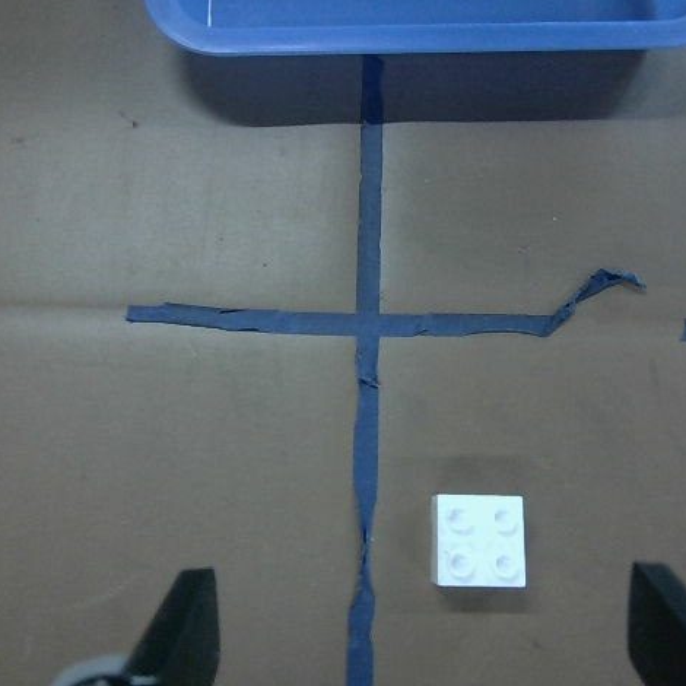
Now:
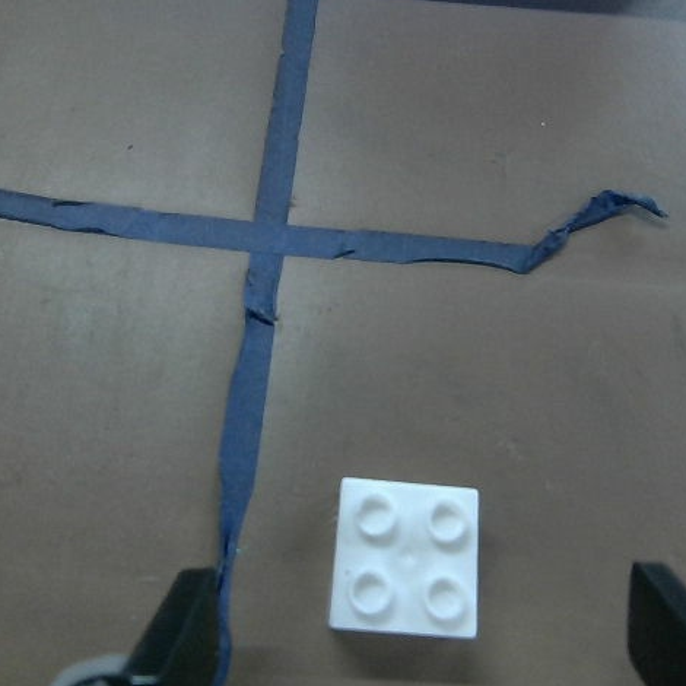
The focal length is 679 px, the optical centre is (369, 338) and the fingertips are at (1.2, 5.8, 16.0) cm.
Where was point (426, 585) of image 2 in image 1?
[494, 559]
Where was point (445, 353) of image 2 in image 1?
[495, 399]
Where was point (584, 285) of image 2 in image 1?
[588, 342]
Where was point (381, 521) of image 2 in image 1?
[464, 522]
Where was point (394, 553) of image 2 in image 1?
[473, 541]
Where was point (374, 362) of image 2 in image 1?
[447, 409]
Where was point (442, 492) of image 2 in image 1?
[500, 501]
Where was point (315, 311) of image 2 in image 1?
[405, 376]
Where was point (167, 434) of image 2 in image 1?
[317, 467]
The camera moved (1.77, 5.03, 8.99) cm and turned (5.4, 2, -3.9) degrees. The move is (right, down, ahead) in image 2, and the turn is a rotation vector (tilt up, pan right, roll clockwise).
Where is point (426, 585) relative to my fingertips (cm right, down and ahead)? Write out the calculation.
In image 1: (494, 559)
Lens distortion: small
With the camera's turn undone = (494, 559) rotated by (-5.4, -2, 3.9) degrees = (456, 638)
Disparity in y = 638 - 585 = 53 px
Pixels from centre = 638 - 338 = 300 px
Depth = (focal length * move down - pixels from centre * move ahead) / disparity = (679 * 5.03 - 300 * 8.99) / 53 = (3415.37 - 2697) / 53 = 718.37 / 53 = 13.6 cm
Right of the camera = (x - centre x) * depth / focal length = (426 - 369) * 13.6 / 679 = 1.1 cm
Down from the camera = (y - centre y) * depth / focal length = (585 - 338) * 13.6 / 679 = 4.9 cm
From the fingertips = (right, down, depth) - fingertips = (1.1, 4.9, 13.6) - (1.2, 5.8, 16.0) = (-0.1, -0.9, -2.4) cm
If I closed now, would that point be between the fingertips? maybe
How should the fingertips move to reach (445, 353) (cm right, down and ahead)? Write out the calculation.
In image 1: (495, 399)
Lens distortion: small
With the camera's turn undone = (495, 399) rotated by (-5.4, -2, 3.9) degrees = (466, 471)
Disparity in y = 471 - 353 = 118 px
Pixels from centre = 471 - 338 = 133 px
Depth = (focal length * move down - pixels from centre * move ahead) / disparity = (679 * 5.03 - 133 * 8.99) / 118 = (3415.37 - 1195.67) / 118 = 2219.7 / 118 = 18.8 cm
Right of the camera = (x - centre x) * depth / focal length = (445 - 369) * 18.8 / 679 = 2.1 cm
Down from the camera = (y - centre y) * depth / focal length = (353 - 338) * 18.8 / 679 = 0.4 cm
From the fingertips = (right, down, depth) - fingertips = (2.1, 0.4, 18.8) - (1.2, 5.8, 16.0) = (0.9, -5.4, 2.8) cm
If I closed now, would that point be between the fingertips? no
